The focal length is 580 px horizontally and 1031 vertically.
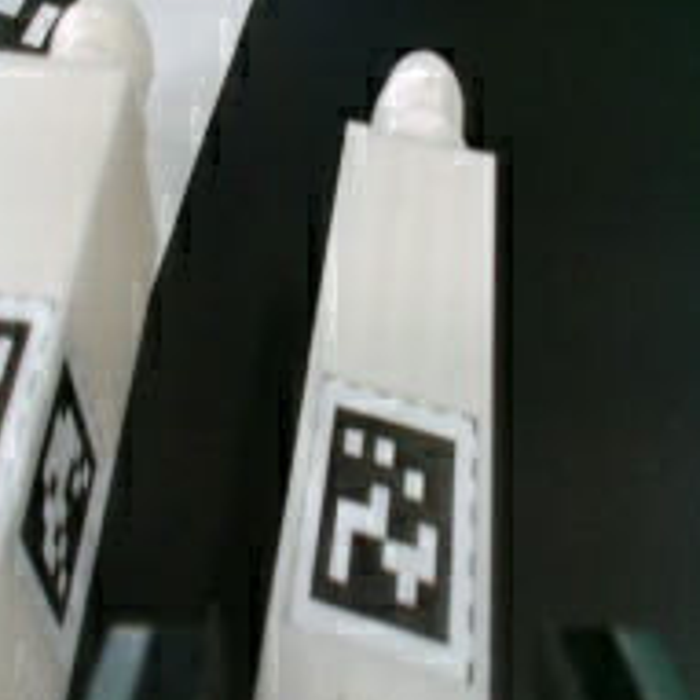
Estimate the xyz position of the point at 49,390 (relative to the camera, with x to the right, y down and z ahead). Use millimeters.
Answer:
(-49, 4, 94)

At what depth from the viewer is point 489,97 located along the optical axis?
0.579 ft

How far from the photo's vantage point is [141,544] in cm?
11.5

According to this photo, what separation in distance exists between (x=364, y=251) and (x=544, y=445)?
0.170ft

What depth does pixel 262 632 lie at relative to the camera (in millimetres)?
110

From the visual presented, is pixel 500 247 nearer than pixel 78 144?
No

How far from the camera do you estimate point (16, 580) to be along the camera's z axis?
0.09 metres

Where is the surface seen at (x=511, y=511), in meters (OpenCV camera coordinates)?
(0.034, 0.019, 0.123)

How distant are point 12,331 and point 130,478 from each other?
0.03m

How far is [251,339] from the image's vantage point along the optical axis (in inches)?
5.38

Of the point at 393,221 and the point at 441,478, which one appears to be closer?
the point at 441,478

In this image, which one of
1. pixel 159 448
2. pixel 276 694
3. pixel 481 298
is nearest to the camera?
pixel 276 694

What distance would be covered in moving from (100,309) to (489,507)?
75mm

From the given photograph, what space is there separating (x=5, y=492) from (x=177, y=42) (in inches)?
4.44

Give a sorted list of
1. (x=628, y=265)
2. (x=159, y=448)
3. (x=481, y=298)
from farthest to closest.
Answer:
(x=628, y=265), (x=159, y=448), (x=481, y=298)

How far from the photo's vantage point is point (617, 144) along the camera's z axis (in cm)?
17.1

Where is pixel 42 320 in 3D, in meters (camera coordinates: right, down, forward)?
(-0.052, -0.003, 0.098)

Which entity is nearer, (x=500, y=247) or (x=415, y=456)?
(x=415, y=456)

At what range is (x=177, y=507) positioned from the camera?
119mm

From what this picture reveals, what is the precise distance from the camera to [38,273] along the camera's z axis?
10.1cm

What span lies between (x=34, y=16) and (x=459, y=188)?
14.1 cm

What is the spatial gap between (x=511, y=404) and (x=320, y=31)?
0.308 feet

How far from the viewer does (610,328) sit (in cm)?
14.4
